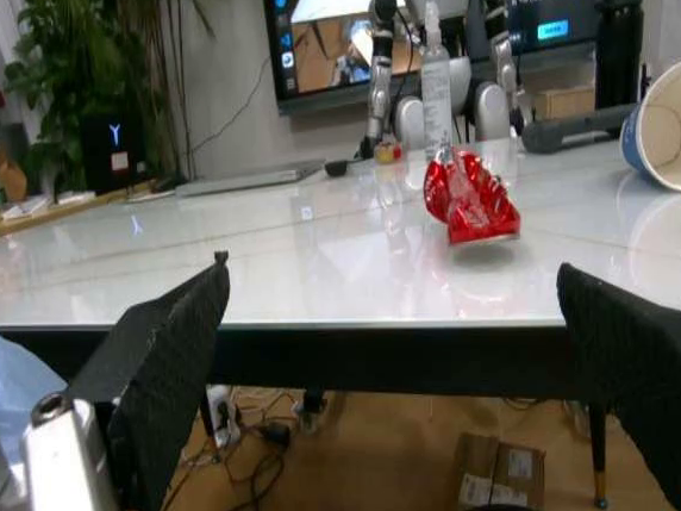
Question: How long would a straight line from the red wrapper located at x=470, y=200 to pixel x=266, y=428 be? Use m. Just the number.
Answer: 1.37

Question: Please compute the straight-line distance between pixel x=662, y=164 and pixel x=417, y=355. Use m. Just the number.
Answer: 0.36

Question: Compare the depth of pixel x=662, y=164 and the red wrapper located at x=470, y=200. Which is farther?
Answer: pixel x=662, y=164

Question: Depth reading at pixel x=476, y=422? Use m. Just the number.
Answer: 1.36

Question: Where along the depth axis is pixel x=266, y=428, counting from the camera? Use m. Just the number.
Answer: 1.48

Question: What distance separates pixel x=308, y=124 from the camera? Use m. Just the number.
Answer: 2.68

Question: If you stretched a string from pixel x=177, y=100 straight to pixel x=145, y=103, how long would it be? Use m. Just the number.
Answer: 0.30

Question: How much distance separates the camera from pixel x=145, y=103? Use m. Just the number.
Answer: 2.63

